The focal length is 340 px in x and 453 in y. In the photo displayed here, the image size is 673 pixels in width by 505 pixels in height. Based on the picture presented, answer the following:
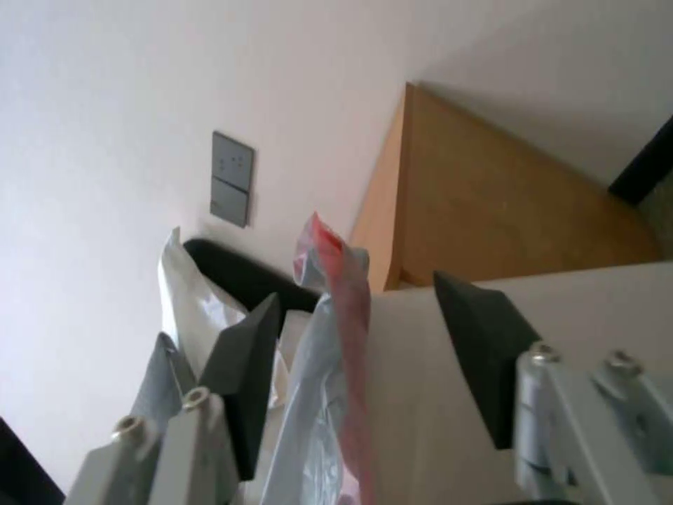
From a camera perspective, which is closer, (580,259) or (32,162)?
(580,259)

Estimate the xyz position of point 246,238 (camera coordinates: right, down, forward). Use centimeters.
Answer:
(-22.7, -2.9, 83.9)

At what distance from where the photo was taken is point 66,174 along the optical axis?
0.841 metres

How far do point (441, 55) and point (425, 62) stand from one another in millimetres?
25

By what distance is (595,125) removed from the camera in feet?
1.755

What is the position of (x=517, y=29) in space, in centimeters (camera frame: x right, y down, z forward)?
(25.7, -24.2, 48.6)

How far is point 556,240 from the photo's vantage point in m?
0.450

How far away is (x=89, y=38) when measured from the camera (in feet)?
2.072

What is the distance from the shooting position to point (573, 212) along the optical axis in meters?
0.505

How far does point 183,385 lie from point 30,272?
0.819m

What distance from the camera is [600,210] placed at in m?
0.540

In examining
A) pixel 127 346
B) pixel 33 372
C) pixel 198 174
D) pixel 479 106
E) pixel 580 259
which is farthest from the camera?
pixel 33 372

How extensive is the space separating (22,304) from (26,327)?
0.156 metres

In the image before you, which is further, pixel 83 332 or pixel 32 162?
pixel 83 332

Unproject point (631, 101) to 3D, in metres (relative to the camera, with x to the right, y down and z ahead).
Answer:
(0.440, -0.172, 0.507)

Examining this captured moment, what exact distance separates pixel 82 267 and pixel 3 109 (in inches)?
16.09

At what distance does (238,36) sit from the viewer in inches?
22.68

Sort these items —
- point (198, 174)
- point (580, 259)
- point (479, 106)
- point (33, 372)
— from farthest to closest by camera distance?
point (33, 372) > point (198, 174) > point (479, 106) > point (580, 259)

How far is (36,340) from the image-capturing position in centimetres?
144.4

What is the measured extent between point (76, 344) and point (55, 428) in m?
1.177

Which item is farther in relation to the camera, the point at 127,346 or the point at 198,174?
the point at 127,346

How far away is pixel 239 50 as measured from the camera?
58.9 centimetres

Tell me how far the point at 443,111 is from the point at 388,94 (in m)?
0.098
